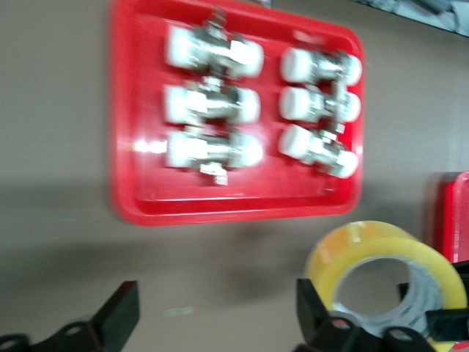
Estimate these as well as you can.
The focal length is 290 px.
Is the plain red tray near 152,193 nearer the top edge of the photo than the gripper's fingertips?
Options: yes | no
yes
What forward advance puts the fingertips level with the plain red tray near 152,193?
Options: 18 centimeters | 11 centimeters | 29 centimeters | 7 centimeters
18 centimeters
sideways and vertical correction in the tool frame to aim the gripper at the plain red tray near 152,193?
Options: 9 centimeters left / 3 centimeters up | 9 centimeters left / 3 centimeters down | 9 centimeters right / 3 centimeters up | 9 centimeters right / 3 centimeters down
9 centimeters left / 3 centimeters up
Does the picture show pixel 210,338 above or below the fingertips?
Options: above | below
below
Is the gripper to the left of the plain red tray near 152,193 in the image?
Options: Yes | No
No
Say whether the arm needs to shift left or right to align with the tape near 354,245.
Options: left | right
right
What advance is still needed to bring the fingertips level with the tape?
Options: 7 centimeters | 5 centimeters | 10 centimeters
7 centimeters
